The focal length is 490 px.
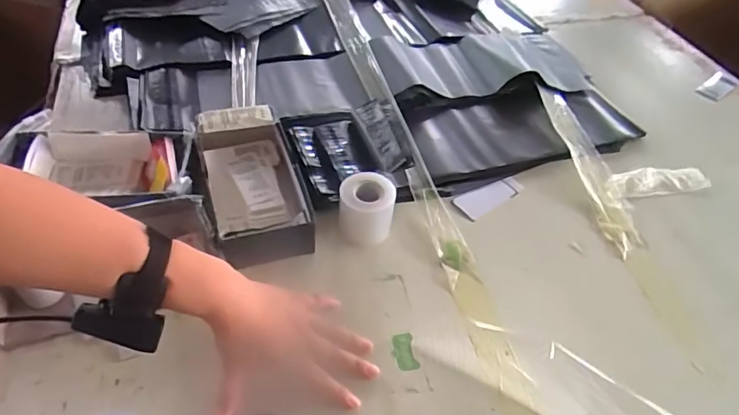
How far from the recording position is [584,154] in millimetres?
720

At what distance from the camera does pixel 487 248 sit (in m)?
0.604

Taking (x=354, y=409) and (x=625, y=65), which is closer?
(x=354, y=409)

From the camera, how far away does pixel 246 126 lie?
0.652 m

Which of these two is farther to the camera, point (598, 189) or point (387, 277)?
point (598, 189)

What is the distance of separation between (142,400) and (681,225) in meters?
0.686

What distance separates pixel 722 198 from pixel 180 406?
754 millimetres

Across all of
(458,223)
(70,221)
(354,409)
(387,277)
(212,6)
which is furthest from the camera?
(212,6)

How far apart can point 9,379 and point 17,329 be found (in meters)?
0.051

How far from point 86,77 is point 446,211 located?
2.060ft

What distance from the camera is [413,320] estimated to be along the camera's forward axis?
538 mm

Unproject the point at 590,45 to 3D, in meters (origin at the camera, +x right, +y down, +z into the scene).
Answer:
(0.467, -0.341, 1.025)

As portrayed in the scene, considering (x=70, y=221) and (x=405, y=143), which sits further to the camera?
(x=405, y=143)

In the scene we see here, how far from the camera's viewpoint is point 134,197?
21.58 inches

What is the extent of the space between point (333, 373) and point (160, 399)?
169mm

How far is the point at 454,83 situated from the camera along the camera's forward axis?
88.8 cm

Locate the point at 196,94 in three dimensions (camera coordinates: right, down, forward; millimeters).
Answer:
(-291, -190, 817)

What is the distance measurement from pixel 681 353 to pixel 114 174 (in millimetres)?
696

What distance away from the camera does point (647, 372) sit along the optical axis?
494 millimetres

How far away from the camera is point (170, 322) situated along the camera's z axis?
1.673 feet

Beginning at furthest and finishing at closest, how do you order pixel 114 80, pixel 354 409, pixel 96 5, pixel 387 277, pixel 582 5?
pixel 582 5 → pixel 96 5 → pixel 114 80 → pixel 387 277 → pixel 354 409

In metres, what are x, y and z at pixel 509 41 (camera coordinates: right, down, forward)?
(0.256, -0.304, 0.891)

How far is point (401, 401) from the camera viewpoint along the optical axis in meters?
0.474
